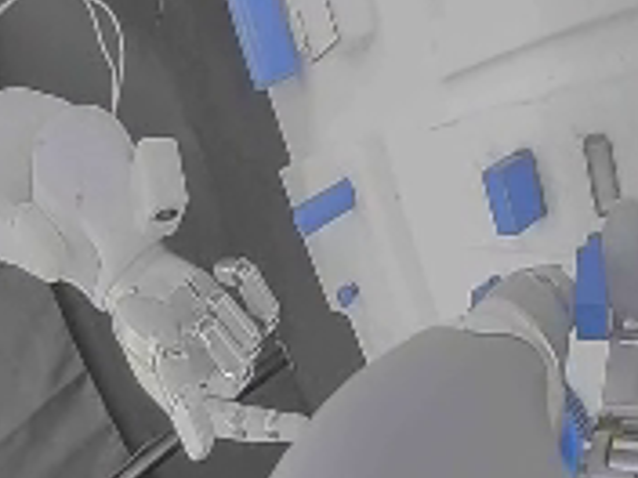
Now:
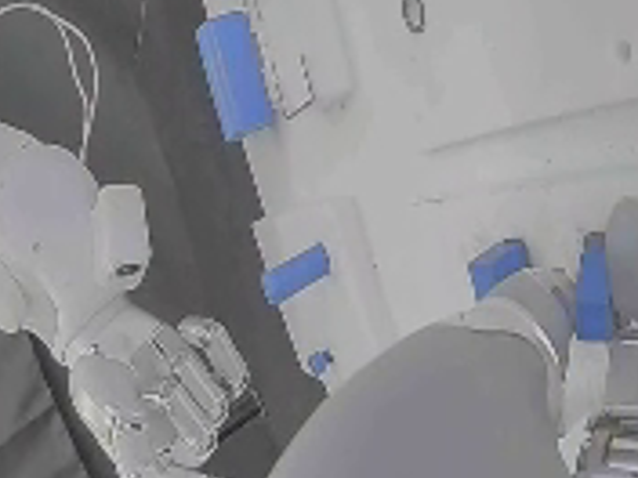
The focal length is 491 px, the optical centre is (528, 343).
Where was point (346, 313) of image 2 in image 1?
[370, 244]
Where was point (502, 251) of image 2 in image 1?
[511, 161]
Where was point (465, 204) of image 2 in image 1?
[479, 123]
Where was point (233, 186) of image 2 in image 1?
[260, 134]
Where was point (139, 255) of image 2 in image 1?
[176, 201]
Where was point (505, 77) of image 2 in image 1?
[511, 4]
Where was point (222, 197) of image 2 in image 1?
[250, 146]
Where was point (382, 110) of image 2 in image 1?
[402, 46]
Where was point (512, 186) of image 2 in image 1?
[520, 102]
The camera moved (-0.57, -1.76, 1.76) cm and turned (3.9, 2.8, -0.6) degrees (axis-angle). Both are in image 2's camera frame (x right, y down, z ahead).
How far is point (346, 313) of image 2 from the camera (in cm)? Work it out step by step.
Same point in image 1: (370, 244)
Lens distortion: too large to triangulate
Depth ~ 27.6 cm
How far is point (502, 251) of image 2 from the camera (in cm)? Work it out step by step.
Same point in image 1: (511, 161)
Lens distortion: too large to triangulate
Depth ~ 16.2 cm
